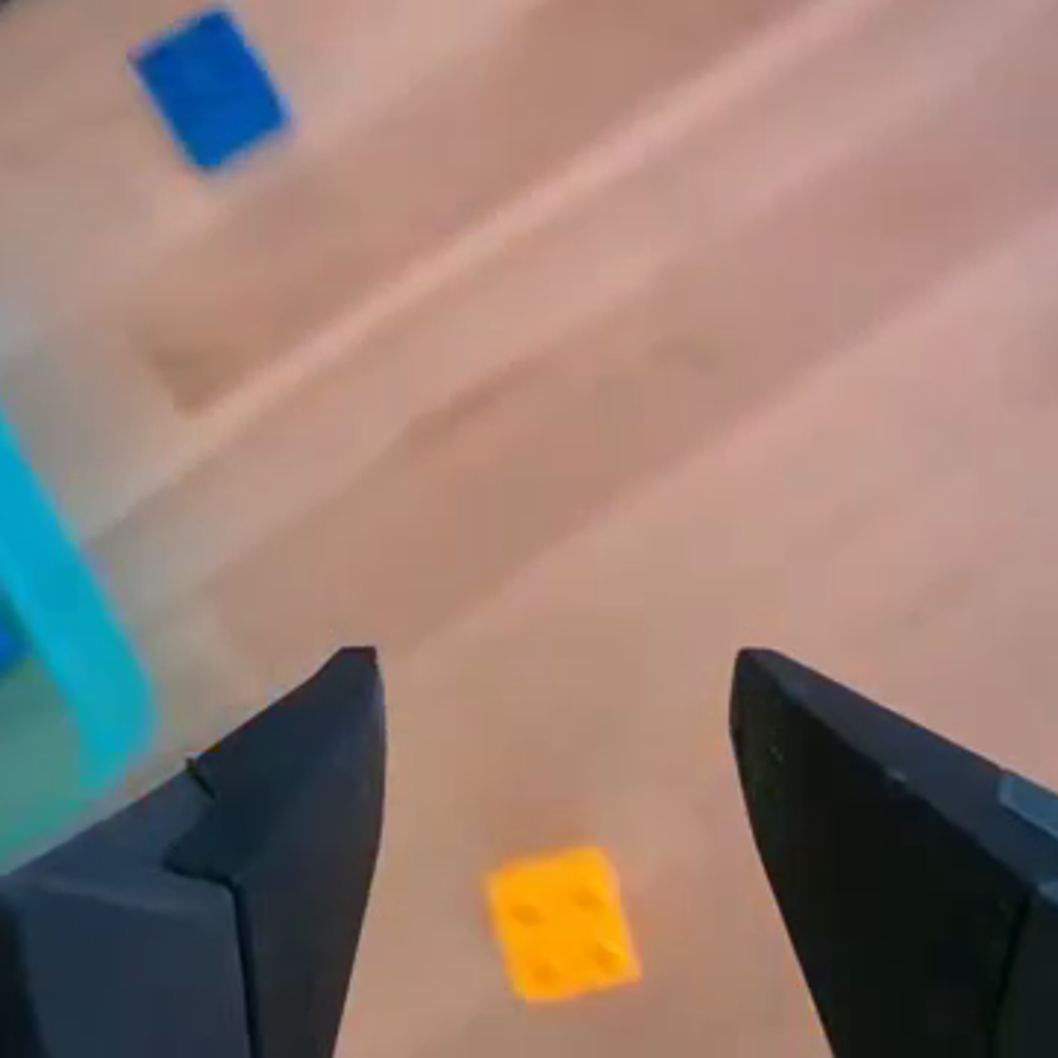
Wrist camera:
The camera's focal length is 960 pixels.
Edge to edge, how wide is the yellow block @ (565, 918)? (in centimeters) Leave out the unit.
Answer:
3.6
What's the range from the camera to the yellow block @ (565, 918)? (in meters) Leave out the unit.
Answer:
0.257
